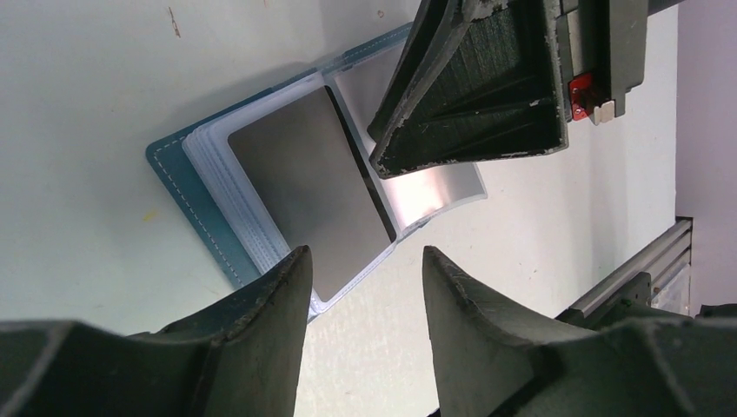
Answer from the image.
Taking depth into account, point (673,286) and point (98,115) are 27.6 inches apart.
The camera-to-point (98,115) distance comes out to 5.1 inches.
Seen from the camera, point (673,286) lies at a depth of 21.5 inches.
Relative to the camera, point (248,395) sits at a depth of 2.8 inches.
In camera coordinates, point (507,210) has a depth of 11.1 inches.
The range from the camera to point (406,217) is 7.9 inches.
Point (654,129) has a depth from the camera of 18.4 inches.
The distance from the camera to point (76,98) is 4.9 inches.
